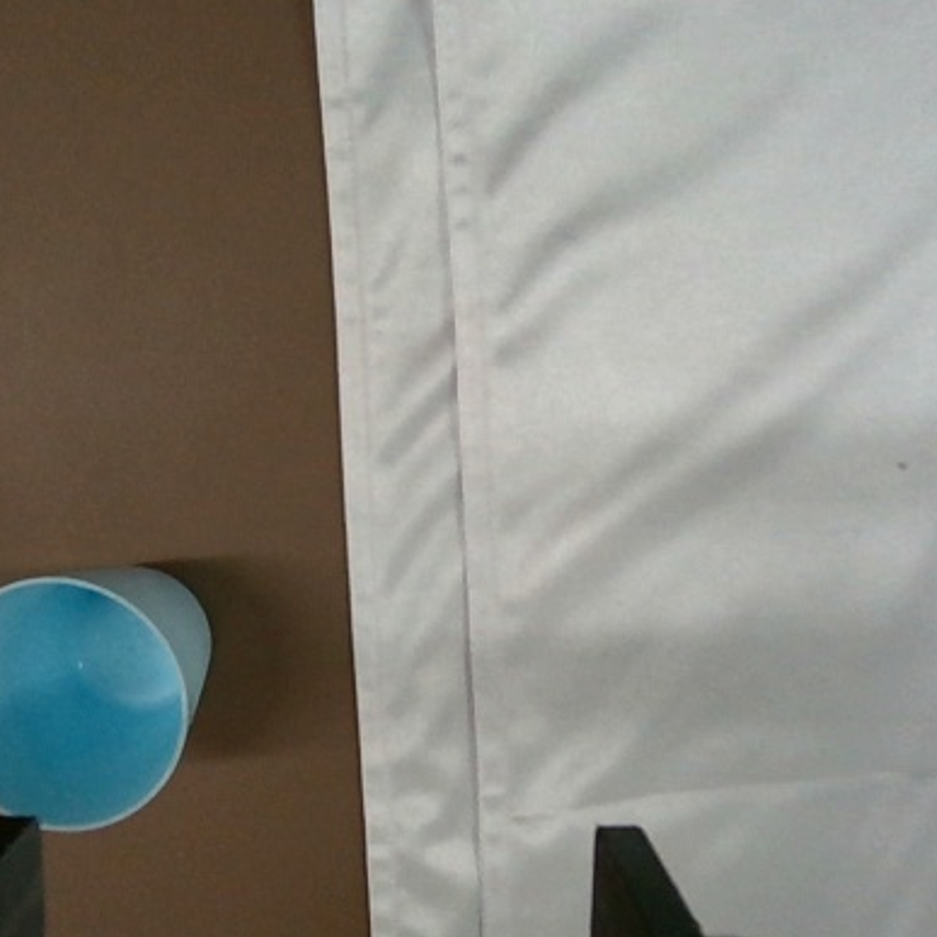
Best lateral move for the gripper to line up with the blue cup at column 66, row 676: left.
In image terms, the vertical direction the blue cup at column 66, row 676 must move to reach the cloth at column 739, row 257 is up.
The blue cup at column 66, row 676, when compared with the cloth at column 739, row 257 in the photo, sits on the left.
